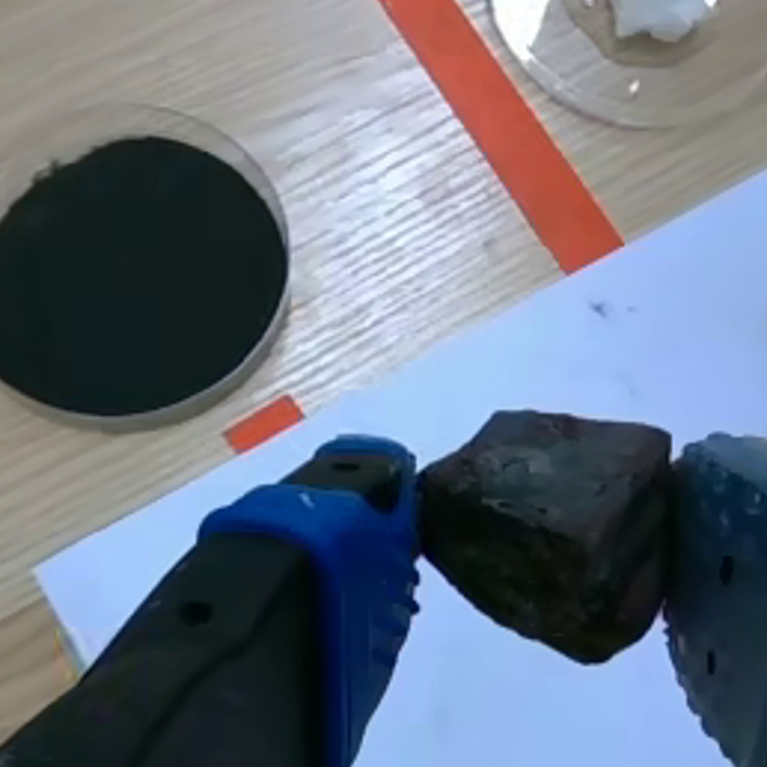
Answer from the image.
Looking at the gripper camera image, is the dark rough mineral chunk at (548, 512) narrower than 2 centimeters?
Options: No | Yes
No
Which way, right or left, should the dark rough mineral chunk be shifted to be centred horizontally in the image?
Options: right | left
left
